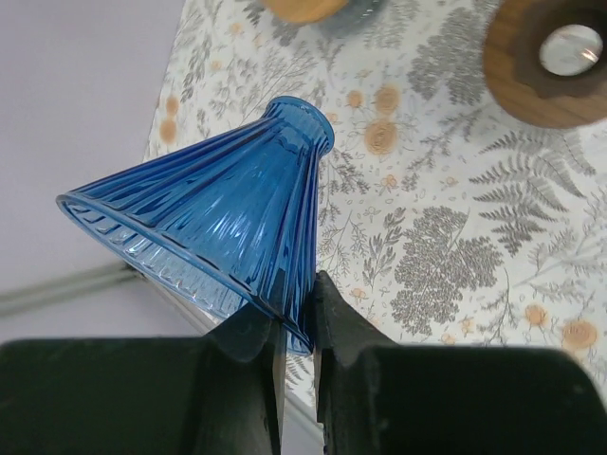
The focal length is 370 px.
which one closer to camera, the point at (x=556, y=21) or the point at (x=79, y=255)? -> point at (x=556, y=21)
Quick one: depth of the point at (x=525, y=283) in centimeters? Just the number. -> 37.2
What depth would a depth sensor at the camera report for the point at (x=394, y=159) in centimeters? Just the number. -> 42.1
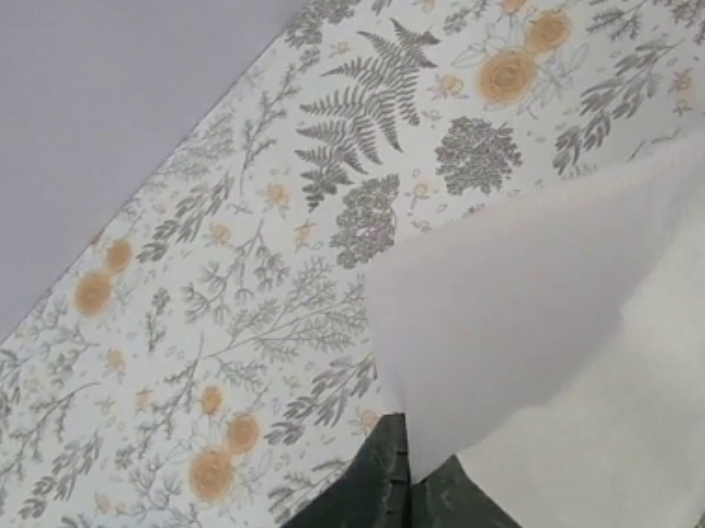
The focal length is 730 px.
which one closer to camera, the point at (x=172, y=12) or the coffee filter at (x=603, y=346)? -> coffee filter at (x=603, y=346)
Quick one: depth of the point at (x=248, y=501) in centimeters? Just the number. -> 52.0
What depth would a depth sensor at the camera report for the point at (x=577, y=272) in centimeters? Just the number. -> 14.0
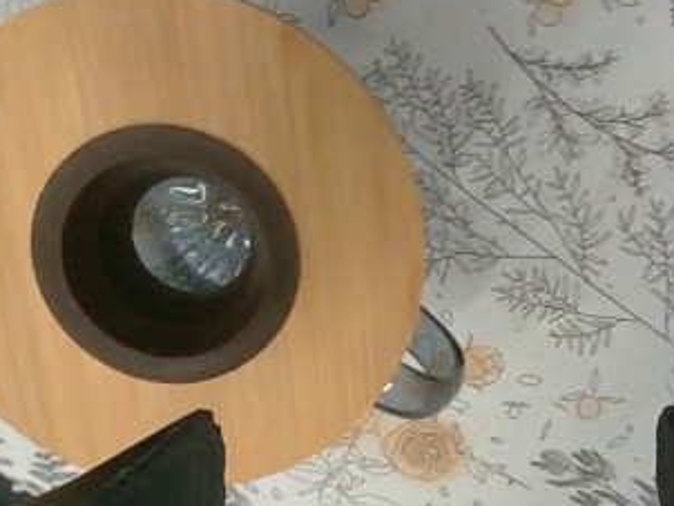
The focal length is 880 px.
Quick one: depth of the point at (x=382, y=331) in centimeters? Just the number. -> 20.7
What depth would a depth sensor at the camera report for the point at (x=123, y=215) in centimeters? Just the number. -> 22.6
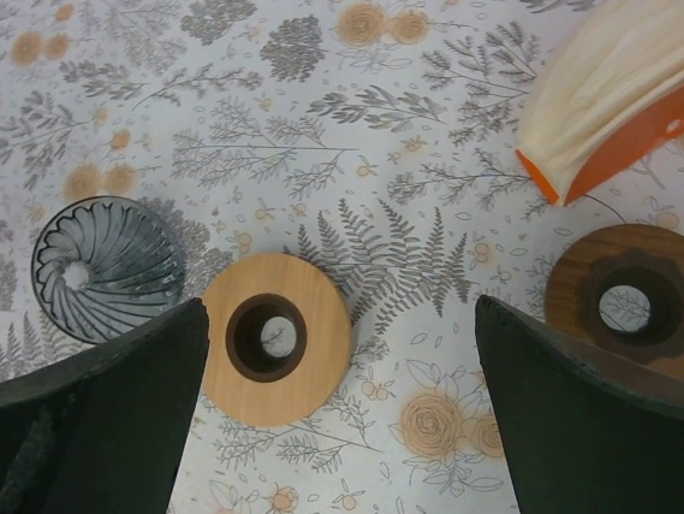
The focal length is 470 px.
Quick one: depth of the orange holder at (x=647, y=136) in centimeters? Just the number. -> 28.2
What depth would a depth sensor at the camera report for the point at (x=524, y=200) in centimeters? Just the number. -> 32.5
